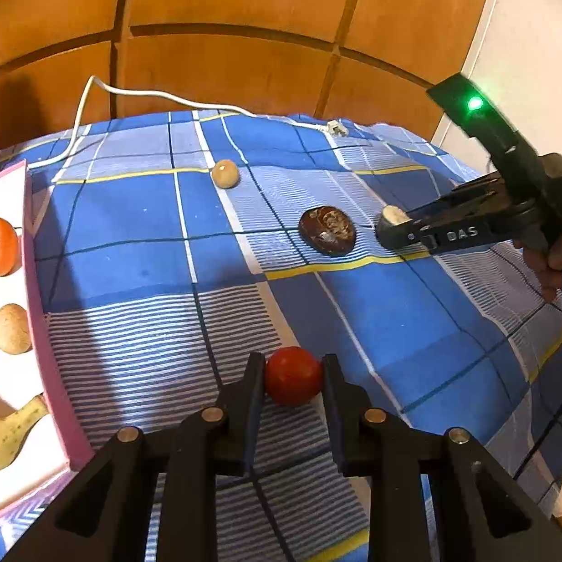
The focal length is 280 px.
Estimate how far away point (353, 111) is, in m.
0.512
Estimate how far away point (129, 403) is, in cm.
10.4
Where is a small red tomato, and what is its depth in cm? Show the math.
Position in the image: (292, 369)
Edge pixels: (293, 346), (293, 406)
Span in the image = 406 − 346 = 60 px
Actual span ≈ 2.5 cm
Distance from the camera = focal length × actual span / span in the image = 280 × 2.5 / 60 = 11.7 cm
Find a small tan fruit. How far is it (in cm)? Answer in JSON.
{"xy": [224, 174], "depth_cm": 23.1}
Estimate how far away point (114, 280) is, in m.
0.147
